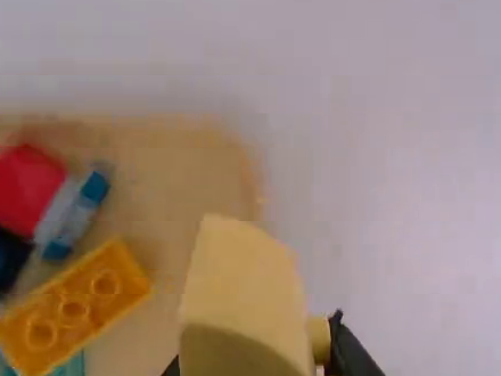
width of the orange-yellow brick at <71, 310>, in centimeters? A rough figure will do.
3 cm
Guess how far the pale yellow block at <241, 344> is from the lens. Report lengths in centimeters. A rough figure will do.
6 cm
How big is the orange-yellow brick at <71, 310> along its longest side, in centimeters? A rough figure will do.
7 cm
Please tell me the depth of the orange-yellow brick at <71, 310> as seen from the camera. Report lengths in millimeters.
197 mm
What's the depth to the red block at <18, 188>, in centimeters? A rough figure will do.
19 cm
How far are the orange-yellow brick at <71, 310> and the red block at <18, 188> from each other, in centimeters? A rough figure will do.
6 cm
